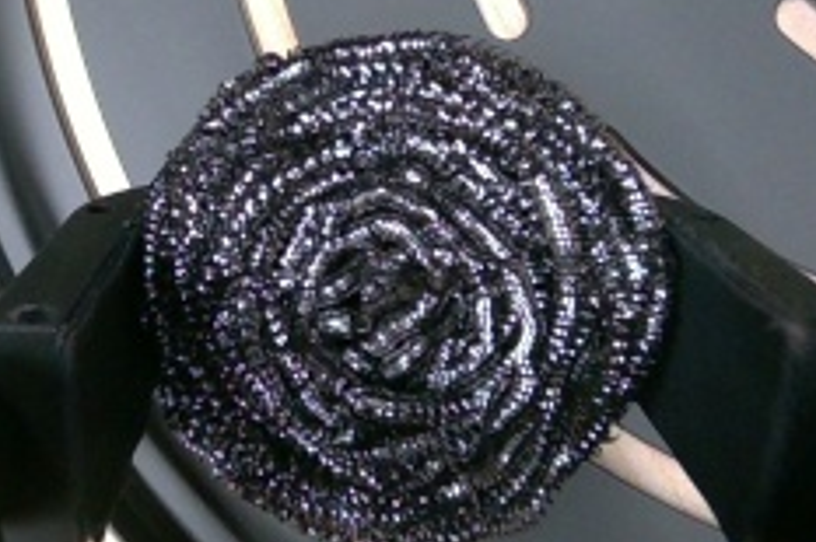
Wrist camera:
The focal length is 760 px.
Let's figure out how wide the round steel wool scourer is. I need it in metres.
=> 0.054 metres
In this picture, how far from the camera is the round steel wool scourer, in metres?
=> 0.077 metres
